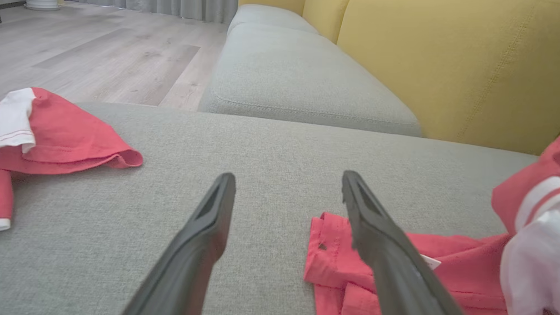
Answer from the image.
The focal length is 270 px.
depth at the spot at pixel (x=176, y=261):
7 centimeters
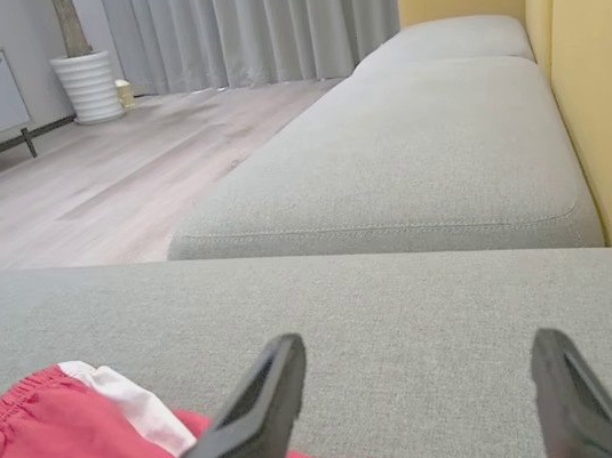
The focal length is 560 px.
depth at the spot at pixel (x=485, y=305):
38 centimeters
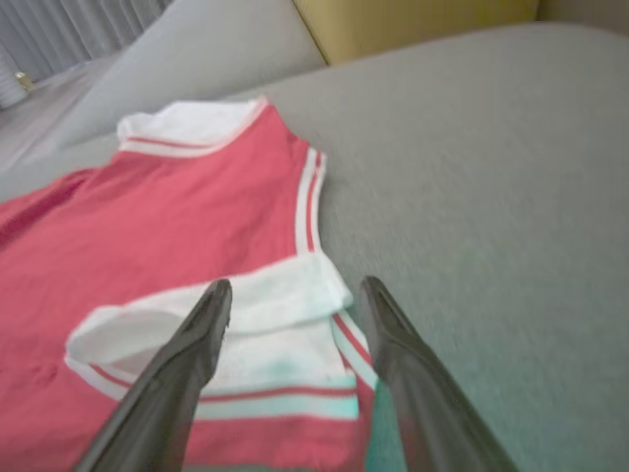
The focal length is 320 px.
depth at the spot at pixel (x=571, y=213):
18 centimeters
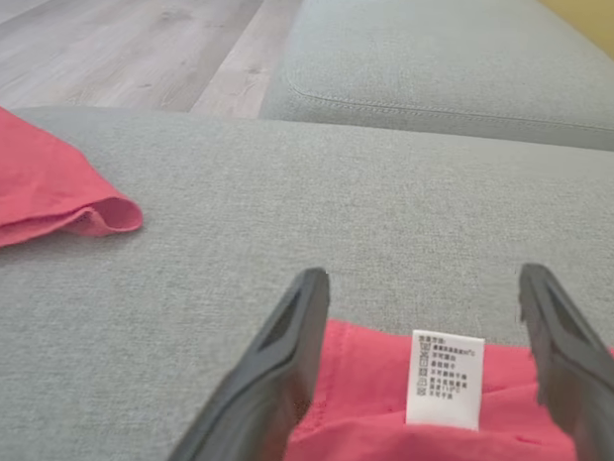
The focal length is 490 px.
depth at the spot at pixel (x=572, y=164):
35 centimeters
